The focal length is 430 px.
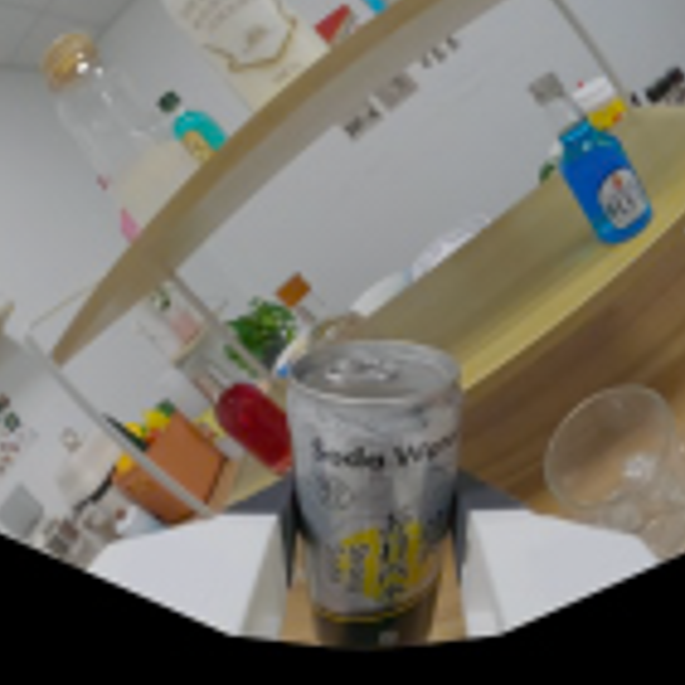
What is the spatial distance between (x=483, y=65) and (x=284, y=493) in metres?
2.092

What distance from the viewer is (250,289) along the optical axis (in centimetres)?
219.5

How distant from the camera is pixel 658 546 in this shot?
0.143m

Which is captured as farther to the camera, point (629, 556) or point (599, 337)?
point (599, 337)

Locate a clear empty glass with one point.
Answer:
(624, 459)

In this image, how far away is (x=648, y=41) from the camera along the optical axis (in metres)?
1.383

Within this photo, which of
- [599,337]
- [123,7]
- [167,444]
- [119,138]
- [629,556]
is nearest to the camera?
[629,556]

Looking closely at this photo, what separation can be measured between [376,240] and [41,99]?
1866 millimetres

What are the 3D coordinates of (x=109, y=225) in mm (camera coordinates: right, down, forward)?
(-980, -443, 1529)

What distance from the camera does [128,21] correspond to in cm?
156.8

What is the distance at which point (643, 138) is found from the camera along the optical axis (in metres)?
0.246

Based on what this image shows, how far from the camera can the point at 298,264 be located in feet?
6.931

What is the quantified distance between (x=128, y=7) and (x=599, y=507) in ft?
8.629

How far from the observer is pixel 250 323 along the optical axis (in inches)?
58.50

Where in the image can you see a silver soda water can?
(376,483)

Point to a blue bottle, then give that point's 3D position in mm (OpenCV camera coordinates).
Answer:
(604, 172), at (134, -82, 174)

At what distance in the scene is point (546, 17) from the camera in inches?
56.47

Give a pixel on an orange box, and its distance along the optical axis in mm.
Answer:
(172, 454), 724 mm

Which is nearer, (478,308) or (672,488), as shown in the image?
(672,488)

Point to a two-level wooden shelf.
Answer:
[429,41]

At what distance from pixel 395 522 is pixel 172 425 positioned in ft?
2.431

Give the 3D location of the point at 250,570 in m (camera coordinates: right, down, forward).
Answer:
(-0.020, 0.051, 0.081)
